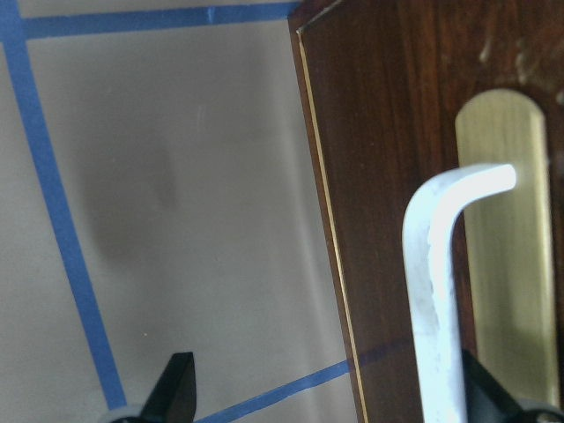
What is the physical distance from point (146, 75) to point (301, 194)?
0.378 ft

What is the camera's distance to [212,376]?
0.840ft

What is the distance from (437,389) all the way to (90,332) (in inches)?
7.29

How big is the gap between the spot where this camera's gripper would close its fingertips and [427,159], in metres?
0.09

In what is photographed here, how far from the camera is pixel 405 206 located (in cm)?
18.6

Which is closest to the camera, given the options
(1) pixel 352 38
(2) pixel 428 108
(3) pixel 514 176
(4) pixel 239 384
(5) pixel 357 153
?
(3) pixel 514 176

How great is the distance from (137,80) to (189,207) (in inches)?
2.97

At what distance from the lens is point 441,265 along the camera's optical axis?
0.389ft

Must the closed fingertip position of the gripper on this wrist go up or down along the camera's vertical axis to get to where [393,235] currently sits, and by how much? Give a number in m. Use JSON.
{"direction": "up", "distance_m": 0.046}

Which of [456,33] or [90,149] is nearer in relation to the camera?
[456,33]

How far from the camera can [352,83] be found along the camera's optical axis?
7.90 inches

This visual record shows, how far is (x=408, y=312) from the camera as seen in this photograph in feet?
0.68

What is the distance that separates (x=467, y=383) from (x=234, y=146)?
0.574 feet

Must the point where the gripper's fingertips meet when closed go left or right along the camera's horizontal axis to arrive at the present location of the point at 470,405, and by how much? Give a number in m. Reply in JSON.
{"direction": "right", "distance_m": 0.044}

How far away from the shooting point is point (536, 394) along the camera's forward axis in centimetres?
13.4

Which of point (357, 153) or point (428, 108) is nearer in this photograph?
point (428, 108)

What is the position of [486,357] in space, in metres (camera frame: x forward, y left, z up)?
(0.150, -0.074, -0.053)

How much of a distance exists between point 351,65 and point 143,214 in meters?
0.14

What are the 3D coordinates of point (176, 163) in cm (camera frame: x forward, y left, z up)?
(23.5, 6.2, 2.9)

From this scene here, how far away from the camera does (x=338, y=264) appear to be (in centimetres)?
26.6

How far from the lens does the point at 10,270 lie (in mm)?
210

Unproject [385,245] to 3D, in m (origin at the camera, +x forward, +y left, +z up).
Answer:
(0.210, -0.052, -0.017)

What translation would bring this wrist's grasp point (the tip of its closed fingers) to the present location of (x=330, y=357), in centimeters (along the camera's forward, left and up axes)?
(12.5, -1.9, -4.3)

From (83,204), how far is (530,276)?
20.7cm

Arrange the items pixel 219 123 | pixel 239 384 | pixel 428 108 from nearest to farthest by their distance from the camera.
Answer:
pixel 428 108 < pixel 219 123 < pixel 239 384

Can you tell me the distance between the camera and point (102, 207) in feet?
0.73

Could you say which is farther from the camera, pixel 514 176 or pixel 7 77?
pixel 7 77
